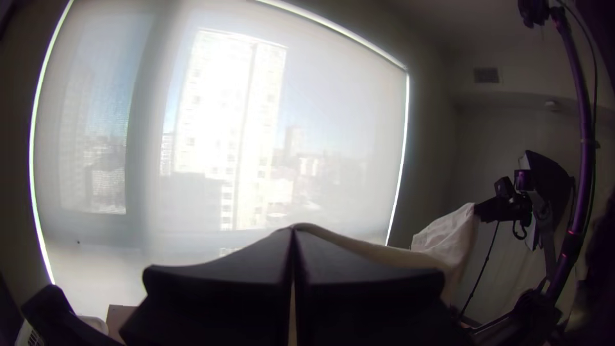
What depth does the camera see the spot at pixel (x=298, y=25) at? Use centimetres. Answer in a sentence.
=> In camera coordinates, the spot at pixel (x=298, y=25) has a depth of 79.6 cm.
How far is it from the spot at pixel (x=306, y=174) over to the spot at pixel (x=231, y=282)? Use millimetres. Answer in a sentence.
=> The real-world distance between the spot at pixel (x=306, y=174) and the spot at pixel (x=231, y=282) is approximately 897 mm.
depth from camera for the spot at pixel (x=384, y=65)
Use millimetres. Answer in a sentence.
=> The distance from the camera to the spot at pixel (x=384, y=65) is 1029 mm.
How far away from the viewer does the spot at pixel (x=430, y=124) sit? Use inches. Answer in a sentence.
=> In camera coordinates, the spot at pixel (x=430, y=124) has a depth of 49.1 in.
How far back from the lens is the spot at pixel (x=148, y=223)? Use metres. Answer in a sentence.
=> In camera coordinates, the spot at pixel (x=148, y=223) has a depth of 0.675 m.
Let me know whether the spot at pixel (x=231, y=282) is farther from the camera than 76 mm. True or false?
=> false
